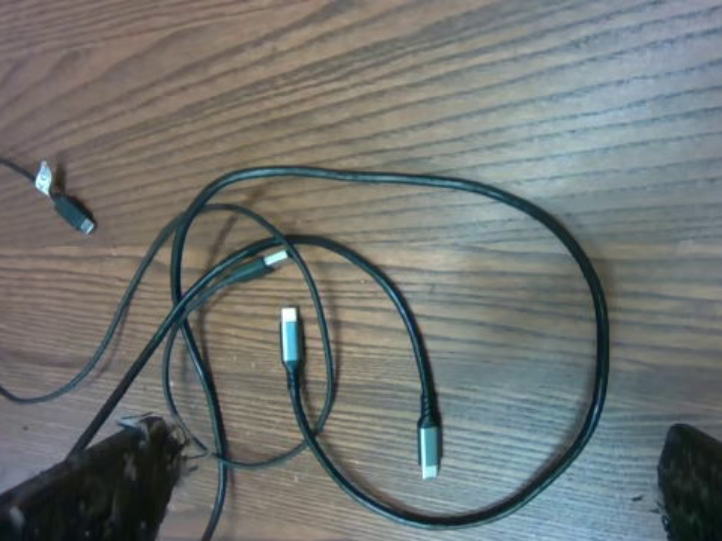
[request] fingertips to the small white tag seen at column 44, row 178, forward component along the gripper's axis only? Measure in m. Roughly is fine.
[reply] 0.22 m
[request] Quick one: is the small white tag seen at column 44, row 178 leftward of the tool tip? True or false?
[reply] true
